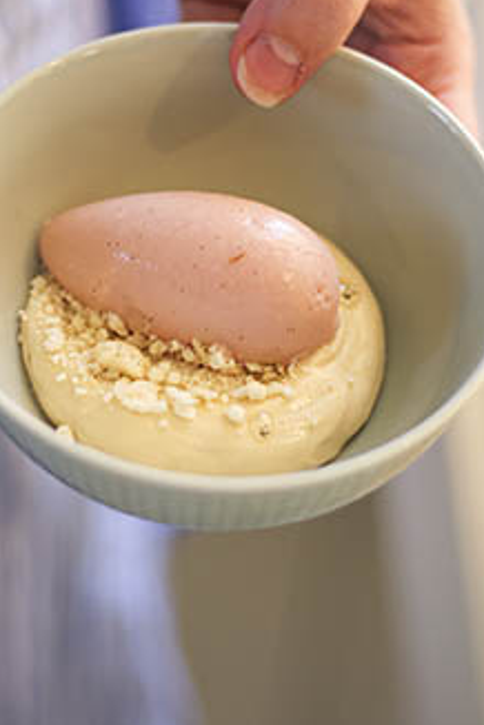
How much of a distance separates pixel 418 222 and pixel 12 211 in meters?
0.12

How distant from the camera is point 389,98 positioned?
1.39ft

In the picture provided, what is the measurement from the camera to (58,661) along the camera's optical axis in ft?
2.89

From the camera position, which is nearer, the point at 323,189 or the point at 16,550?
the point at 323,189

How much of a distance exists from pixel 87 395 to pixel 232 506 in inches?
2.7

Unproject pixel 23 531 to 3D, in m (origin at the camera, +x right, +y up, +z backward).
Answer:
(-0.12, -0.09, -0.79)

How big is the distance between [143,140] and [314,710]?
995 mm

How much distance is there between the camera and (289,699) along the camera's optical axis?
4.51ft

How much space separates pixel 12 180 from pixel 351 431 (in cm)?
13

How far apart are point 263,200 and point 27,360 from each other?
3.7 inches

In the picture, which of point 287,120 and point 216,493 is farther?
point 287,120

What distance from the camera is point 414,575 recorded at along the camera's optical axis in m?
0.88

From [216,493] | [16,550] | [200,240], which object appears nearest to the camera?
[216,493]

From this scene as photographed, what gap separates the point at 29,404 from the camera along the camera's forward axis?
43 centimetres

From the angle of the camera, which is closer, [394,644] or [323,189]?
[323,189]

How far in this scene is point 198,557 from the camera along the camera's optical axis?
1.44 m

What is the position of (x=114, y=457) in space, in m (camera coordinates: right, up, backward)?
(-0.03, -0.03, -0.38)

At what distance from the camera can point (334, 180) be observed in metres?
0.46

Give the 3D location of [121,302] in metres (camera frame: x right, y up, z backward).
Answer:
(-0.04, 0.02, -0.43)

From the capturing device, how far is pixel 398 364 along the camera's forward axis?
0.45m

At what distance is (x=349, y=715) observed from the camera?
1364 mm

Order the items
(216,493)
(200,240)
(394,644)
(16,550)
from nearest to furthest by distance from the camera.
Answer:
1. (216,493)
2. (200,240)
3. (16,550)
4. (394,644)

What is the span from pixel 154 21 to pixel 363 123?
304mm
